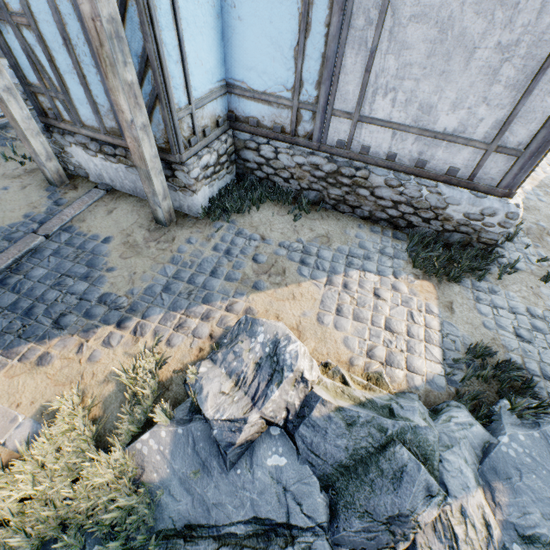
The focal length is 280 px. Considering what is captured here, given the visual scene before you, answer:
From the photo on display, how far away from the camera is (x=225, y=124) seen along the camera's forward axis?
514cm

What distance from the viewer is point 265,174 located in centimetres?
554

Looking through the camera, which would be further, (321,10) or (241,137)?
(241,137)

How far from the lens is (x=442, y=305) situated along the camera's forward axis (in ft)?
13.6

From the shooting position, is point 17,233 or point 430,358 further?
point 17,233

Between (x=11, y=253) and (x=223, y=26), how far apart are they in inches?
189

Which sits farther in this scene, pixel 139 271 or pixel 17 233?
pixel 17 233

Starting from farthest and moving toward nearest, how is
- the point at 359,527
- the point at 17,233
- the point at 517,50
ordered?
the point at 17,233 > the point at 517,50 > the point at 359,527

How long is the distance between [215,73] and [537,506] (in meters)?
6.62

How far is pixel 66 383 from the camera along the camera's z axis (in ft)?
10.3

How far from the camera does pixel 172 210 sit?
4.86 metres

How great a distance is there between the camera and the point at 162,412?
8.73 ft

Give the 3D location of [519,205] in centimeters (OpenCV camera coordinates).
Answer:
(374, -106, 421)

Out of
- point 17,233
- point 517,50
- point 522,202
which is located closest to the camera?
point 517,50

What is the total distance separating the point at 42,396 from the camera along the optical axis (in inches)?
120

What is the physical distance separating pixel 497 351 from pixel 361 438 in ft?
7.09

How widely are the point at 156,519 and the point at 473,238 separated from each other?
18.7 ft

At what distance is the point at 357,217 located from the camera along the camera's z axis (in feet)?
17.7

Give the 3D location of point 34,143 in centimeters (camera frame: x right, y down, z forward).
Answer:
(-423, -231, 484)

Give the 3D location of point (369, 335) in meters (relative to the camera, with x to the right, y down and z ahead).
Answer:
(1.29, 0.83, 3.76)

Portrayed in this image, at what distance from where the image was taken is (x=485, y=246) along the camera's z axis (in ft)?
15.5

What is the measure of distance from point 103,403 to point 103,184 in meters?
4.38

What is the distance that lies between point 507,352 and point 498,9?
13.5 feet
